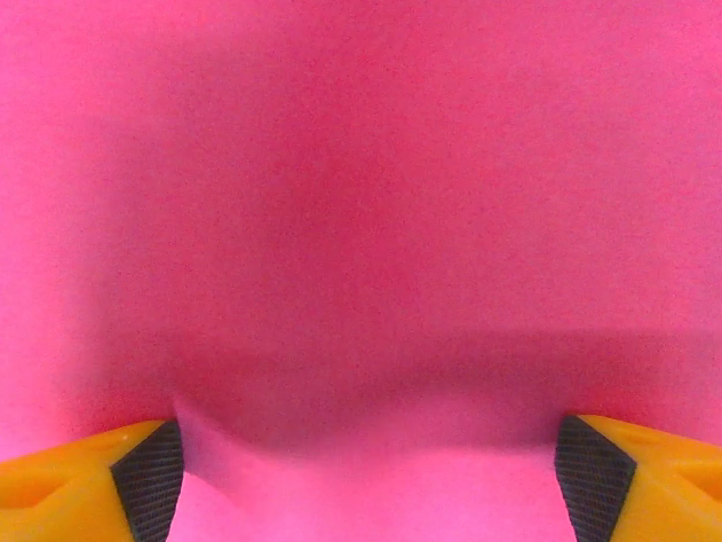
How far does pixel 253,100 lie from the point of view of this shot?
7.5cm
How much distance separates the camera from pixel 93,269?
8.3cm
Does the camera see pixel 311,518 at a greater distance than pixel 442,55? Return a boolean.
true
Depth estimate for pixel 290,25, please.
7.1cm
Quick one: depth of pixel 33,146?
7.7cm
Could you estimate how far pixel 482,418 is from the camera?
9.1cm
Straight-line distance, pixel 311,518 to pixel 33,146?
9.1cm
